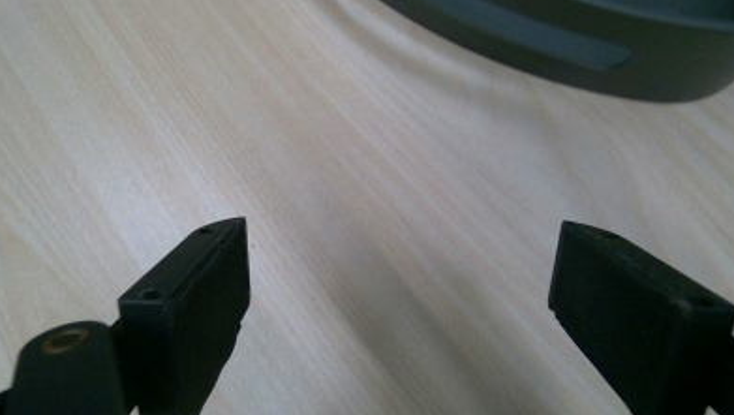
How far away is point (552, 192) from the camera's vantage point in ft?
0.46

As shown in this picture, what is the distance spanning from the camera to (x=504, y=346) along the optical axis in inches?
5.28

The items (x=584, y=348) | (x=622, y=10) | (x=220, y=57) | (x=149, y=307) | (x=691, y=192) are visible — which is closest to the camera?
(x=149, y=307)

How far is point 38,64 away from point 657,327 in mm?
220

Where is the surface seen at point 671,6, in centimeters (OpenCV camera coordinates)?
(11.0, -7.3, 14.9)

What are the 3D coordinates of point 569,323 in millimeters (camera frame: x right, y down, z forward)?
(45, 26, 91)

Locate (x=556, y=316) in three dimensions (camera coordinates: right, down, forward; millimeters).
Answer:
(44, 26, 96)

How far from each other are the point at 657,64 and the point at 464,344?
0.11 metres

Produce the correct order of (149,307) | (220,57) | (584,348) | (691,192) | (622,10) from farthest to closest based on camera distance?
(220,57)
(691,192)
(622,10)
(584,348)
(149,307)

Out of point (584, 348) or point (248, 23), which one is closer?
point (584, 348)

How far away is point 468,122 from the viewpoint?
148 mm

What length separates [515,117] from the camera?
0.15 m

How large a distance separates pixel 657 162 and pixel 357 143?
104 millimetres

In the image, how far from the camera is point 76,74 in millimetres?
162

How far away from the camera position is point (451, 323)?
0.14 meters

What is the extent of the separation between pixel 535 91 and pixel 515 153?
0.03 m

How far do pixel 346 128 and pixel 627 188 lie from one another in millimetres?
100

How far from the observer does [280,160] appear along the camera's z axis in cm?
15.0

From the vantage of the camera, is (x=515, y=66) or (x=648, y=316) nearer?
(x=648, y=316)

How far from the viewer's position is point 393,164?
0.483 feet

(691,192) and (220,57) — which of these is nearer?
(691,192)

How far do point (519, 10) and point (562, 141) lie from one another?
0.154ft

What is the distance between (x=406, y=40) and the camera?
0.509 feet
